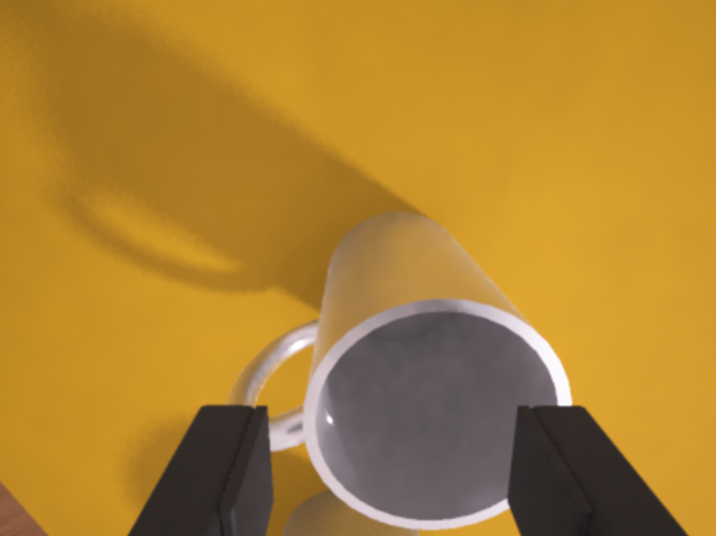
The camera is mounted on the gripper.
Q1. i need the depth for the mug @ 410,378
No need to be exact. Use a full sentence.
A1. The estimated depth of the mug @ 410,378 from the camera is 19 cm.

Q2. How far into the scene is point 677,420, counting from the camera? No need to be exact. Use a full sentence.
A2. The distance between the lens and point 677,420 is 25 cm.

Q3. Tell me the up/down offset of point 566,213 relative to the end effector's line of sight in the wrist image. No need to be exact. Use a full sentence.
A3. Viewed through the wrist-mounted camera, point 566,213 is displaced vertically from the gripper's boresight by 3 cm up.

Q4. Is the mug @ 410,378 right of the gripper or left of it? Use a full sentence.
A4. Relative to the end effector, the mug @ 410,378 falls on the right.

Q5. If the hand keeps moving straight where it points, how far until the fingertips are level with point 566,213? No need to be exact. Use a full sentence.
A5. Counting only the direction the gripper points, point 566,213 is ahead of the jaw tips by 13 cm.

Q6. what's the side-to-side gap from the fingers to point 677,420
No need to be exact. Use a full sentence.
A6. Seen from the wrist camera, point 677,420 is offset from the fingertips by 16 cm right.

